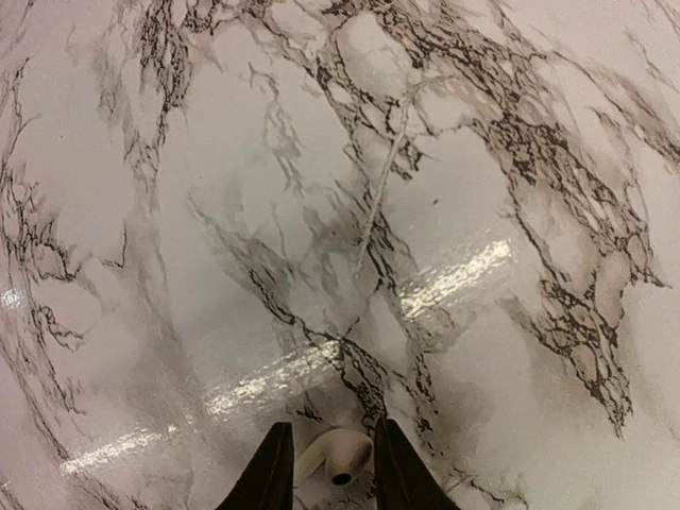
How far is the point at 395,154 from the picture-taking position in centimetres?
11.2

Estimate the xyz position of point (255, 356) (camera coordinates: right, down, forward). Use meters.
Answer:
(-0.024, 0.032, 0.110)

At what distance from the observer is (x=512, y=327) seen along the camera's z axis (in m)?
0.102

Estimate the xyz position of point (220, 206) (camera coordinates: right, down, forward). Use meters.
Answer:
(-0.036, -0.015, 0.116)

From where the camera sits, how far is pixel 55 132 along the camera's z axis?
0.130m

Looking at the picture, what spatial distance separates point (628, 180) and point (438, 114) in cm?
7.7

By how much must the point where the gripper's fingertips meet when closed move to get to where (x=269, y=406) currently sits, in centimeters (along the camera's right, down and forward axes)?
(-2.1, -0.3, 1.4)

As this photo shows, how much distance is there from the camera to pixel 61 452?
115 millimetres

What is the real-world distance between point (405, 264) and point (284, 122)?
61 millimetres

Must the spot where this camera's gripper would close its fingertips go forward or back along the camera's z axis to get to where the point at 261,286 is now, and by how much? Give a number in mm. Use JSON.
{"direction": "forward", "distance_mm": 18}

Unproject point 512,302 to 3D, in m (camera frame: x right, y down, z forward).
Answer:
(0.056, 0.015, 0.103)

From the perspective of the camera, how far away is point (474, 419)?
0.100m

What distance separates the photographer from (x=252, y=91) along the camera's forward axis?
4.71 inches

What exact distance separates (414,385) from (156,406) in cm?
8.8

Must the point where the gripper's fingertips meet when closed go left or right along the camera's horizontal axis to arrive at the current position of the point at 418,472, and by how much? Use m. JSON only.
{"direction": "right", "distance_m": 0.017}

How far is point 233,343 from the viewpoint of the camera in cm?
11.1

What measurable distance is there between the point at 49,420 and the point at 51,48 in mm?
191

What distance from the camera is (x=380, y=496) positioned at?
0.288 ft

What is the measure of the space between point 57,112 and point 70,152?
0.029m

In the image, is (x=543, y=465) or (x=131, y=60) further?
(x=131, y=60)

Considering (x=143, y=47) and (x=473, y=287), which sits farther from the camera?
(x=143, y=47)

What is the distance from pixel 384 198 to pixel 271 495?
0.086 m

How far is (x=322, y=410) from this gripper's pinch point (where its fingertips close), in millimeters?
13

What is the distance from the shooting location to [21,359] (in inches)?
4.77
